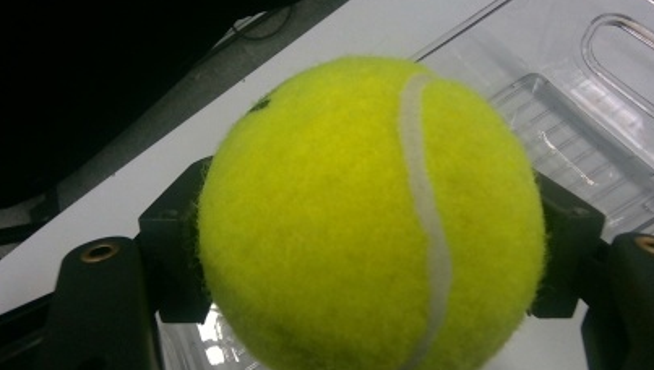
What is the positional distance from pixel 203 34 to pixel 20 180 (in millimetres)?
755

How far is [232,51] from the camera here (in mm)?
1202

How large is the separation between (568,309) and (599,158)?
0.457 feet

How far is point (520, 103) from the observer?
0.20 metres

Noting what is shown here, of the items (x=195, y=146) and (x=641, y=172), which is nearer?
(x=641, y=172)

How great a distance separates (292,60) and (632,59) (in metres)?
0.20

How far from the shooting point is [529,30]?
0.19 m

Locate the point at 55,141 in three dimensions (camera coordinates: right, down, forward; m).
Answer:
(-0.841, -0.134, 1.090)

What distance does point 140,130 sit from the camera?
47.31 inches

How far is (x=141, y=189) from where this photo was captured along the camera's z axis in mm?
266

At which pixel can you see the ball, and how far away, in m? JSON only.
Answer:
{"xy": [370, 216], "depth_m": 0.054}

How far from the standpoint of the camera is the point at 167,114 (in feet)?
3.90

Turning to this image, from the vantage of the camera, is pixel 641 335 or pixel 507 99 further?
pixel 507 99

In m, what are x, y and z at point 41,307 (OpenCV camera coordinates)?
(-0.053, 0.023, 0.066)

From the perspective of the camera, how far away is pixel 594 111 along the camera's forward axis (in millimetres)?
187

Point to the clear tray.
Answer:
[588,125]

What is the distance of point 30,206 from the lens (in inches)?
46.31

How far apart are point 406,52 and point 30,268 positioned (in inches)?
12.83

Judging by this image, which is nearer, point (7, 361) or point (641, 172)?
point (7, 361)
